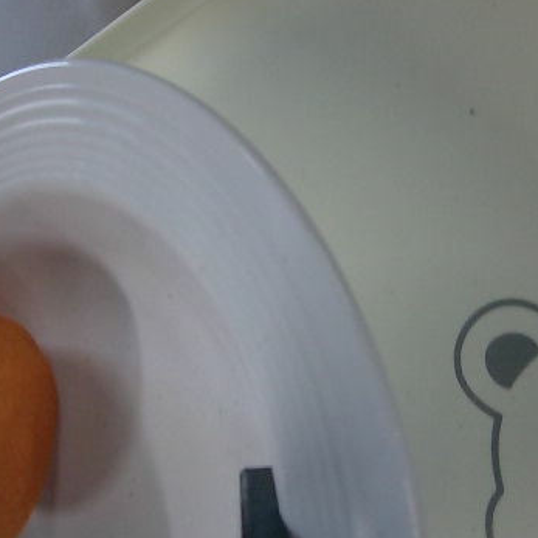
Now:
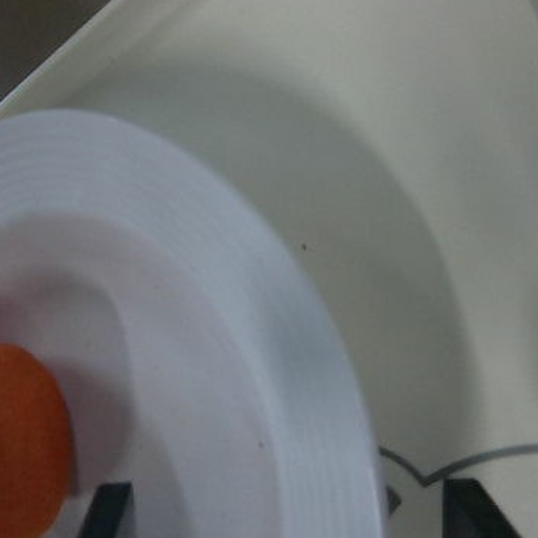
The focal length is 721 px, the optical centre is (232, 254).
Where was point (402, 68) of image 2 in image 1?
out of view
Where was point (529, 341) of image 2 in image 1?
out of view
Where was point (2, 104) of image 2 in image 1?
out of view
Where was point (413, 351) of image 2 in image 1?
out of view
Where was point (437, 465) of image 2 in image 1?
out of view
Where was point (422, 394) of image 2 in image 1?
out of view
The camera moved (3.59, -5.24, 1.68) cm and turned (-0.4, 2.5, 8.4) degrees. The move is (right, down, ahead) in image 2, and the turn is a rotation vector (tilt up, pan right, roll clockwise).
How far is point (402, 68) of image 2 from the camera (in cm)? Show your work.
Match in image 1: out of view, so can't triangulate
Depth by eye ≈ 18.5 cm
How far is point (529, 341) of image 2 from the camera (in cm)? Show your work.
Match in image 1: out of view, so can't triangulate
Depth by eye ≈ 17.1 cm
